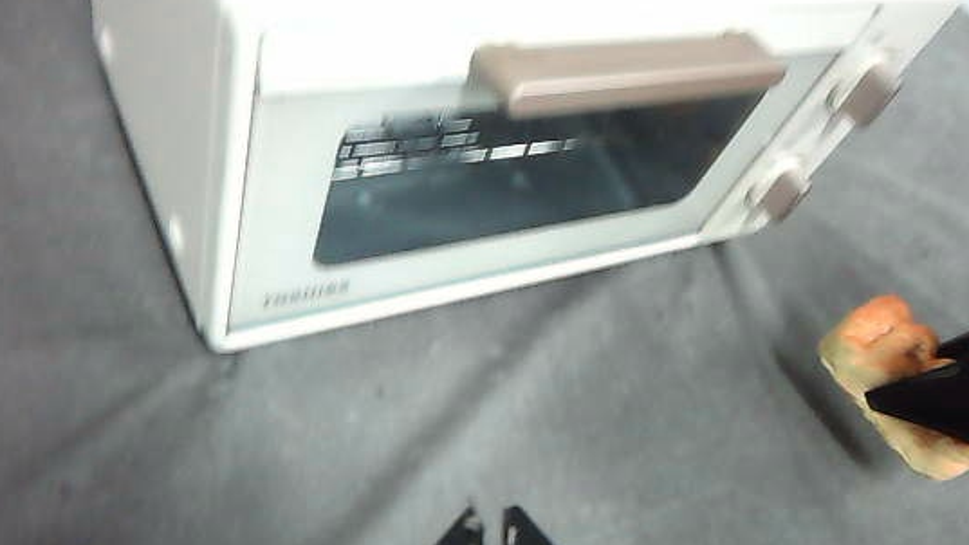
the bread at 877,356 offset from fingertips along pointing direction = 31.9 cm
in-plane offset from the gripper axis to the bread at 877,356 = Right by 21.8 cm / down by 10.2 cm
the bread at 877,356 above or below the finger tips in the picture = Above
